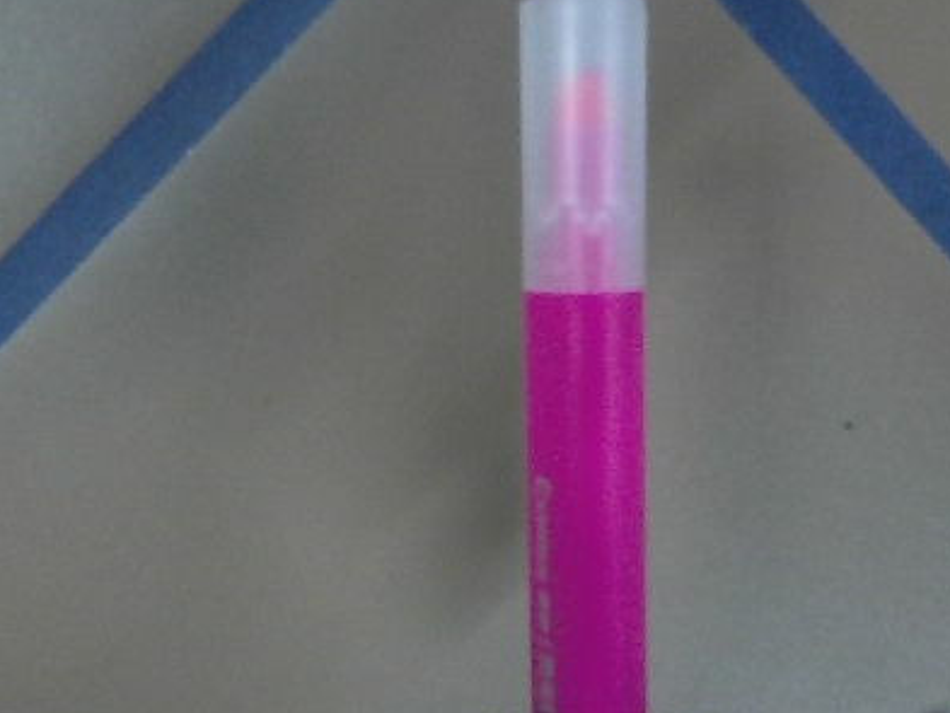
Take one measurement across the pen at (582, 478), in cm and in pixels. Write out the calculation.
True size ≈ 1.5 cm
Endpoints: (529, 478), (643, 478)
Size in the image = 643 - 529 = 114 px
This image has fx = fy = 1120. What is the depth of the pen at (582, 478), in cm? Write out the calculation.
Depth = focal length * true size / size in the image = 1120 * 1.5 / 114 = 14.7 cm
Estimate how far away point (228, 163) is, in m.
0.186
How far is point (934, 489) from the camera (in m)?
0.194
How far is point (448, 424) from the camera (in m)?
0.193
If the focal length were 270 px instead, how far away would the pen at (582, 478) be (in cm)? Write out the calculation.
Depth = focal length * true size / size in the image = 270 * 1.5 / 114 = 3.6 cm
